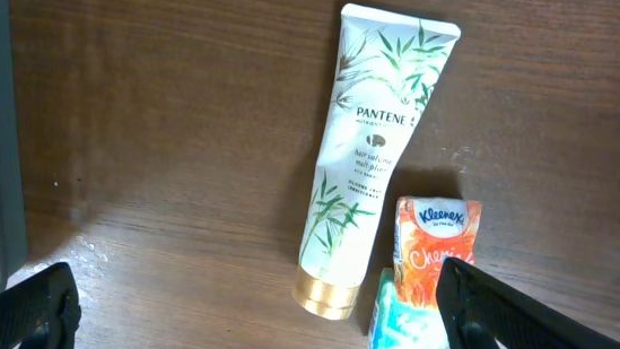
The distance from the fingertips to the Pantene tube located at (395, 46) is 192 mm.
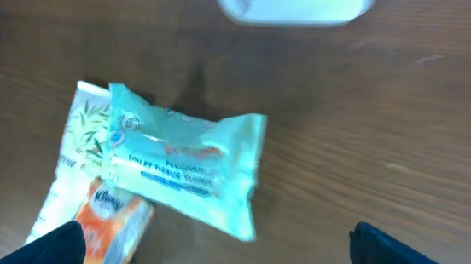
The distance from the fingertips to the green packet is 89 mm.
